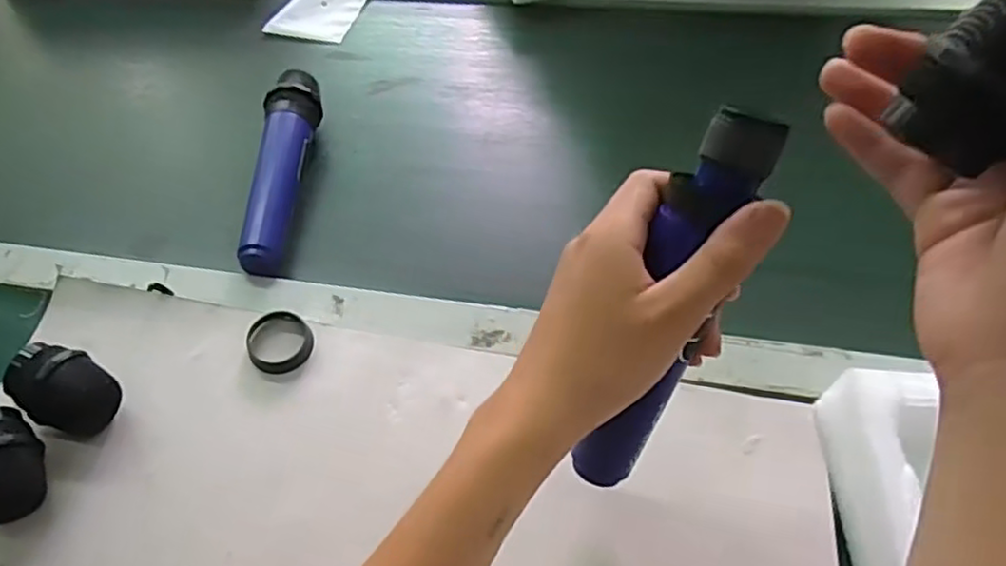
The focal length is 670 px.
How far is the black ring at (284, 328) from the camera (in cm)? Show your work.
Opposite edges: (245, 343), (314, 343)
Real size ≈ 4.6 cm
Size in the image = 314 − 245 = 69 px
Depth = focal length × real size / size in the image = 670 × 4.6 / 69 = 44.7 cm
